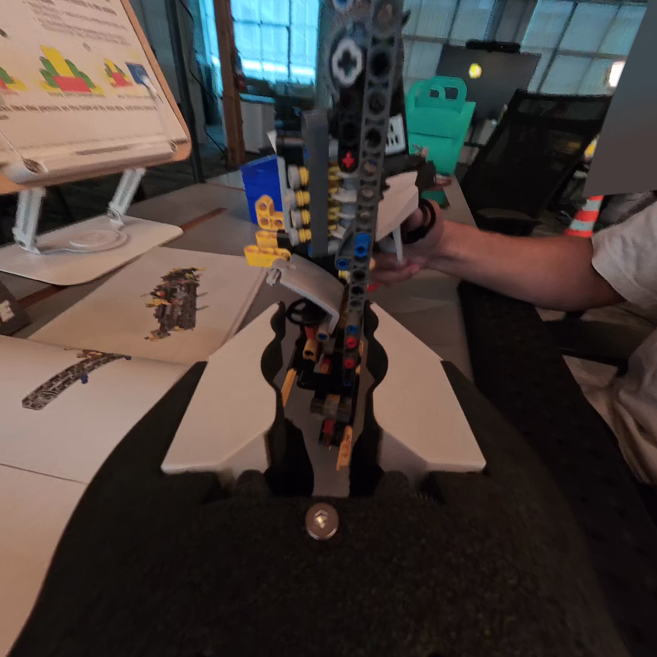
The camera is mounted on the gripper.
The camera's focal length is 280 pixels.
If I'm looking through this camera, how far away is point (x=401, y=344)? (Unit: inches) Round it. Roughly 4 inches from the viewpoint.
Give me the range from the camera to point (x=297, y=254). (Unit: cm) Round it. It's 13 centimetres away.
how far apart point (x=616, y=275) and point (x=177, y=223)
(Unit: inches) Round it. Around 27 inches, point to point.
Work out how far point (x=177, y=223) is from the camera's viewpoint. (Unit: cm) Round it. The depth is 53 centimetres.
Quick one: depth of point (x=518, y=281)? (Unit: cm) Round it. The camera is 36 centimetres from point (x=518, y=281).
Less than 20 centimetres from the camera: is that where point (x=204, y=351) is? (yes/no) no
